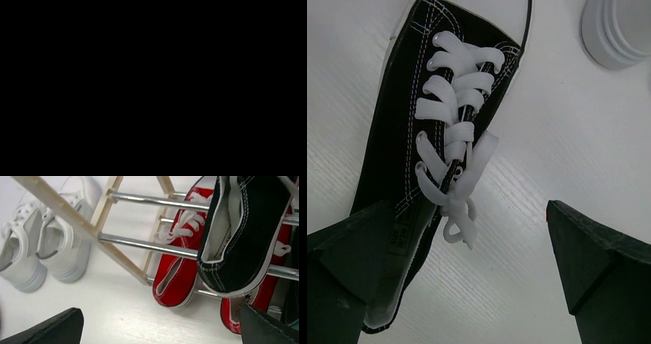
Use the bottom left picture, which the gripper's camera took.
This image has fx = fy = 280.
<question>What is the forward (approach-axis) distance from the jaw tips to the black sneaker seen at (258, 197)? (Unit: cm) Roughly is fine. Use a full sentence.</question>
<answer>Measured along the approach axis, the fingertips are short of the black sneaker seen at (258, 197) by 10 cm.</answer>
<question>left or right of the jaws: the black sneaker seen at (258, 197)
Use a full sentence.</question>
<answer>Relative to my fingers, the black sneaker seen at (258, 197) is on my right.</answer>
